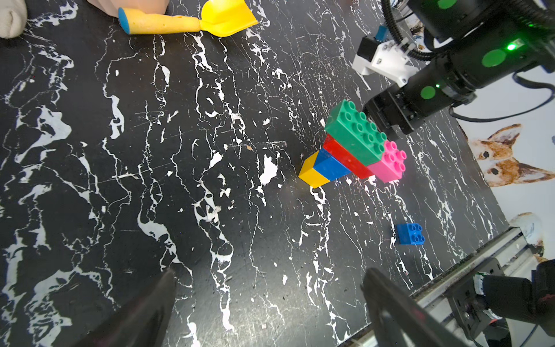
Prompt: to line up with the yellow brick located at 309,175, should the gripper go left or right?
Response: right

Prompt: Tell me: does a rightward step of the gripper take it away from the green brick located at 349,128?
Response: no

Prompt: to bring the yellow brick located at 309,175 to the green brick located at 349,128, closer to camera or farther from camera?
Response: closer

Prompt: What's the vertical direction in the image for the gripper to approach the green brick located at 349,128?
Response: up

